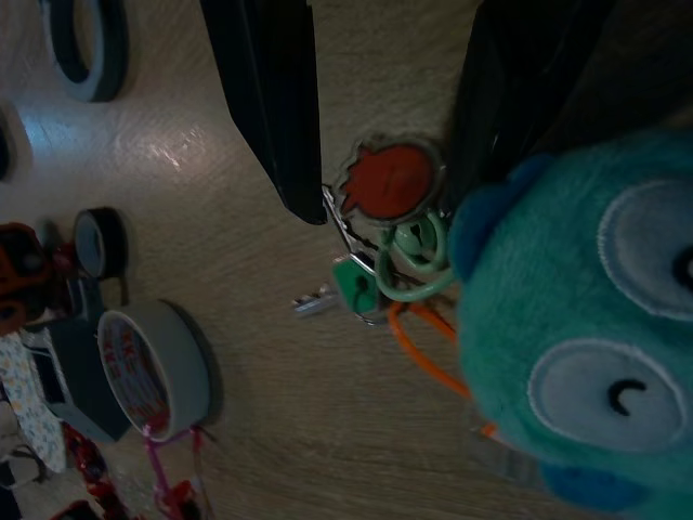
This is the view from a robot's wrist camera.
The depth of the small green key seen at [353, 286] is 15.0cm.
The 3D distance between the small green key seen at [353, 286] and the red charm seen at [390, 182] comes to 4.0cm.
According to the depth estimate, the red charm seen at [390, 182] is 12.6cm from the camera.
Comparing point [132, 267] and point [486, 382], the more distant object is point [132, 267].
